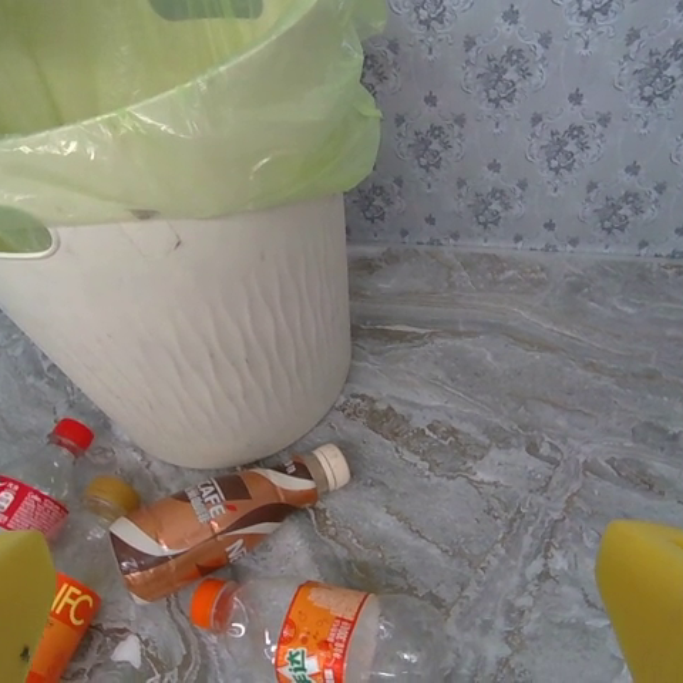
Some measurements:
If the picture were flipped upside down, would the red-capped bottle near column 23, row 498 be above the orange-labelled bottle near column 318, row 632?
No.
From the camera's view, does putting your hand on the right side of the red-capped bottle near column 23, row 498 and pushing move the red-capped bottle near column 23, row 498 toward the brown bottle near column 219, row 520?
No.
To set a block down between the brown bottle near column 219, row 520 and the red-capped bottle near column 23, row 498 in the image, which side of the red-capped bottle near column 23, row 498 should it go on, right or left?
Right.
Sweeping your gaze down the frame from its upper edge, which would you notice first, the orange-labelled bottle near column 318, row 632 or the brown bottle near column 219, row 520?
The brown bottle.
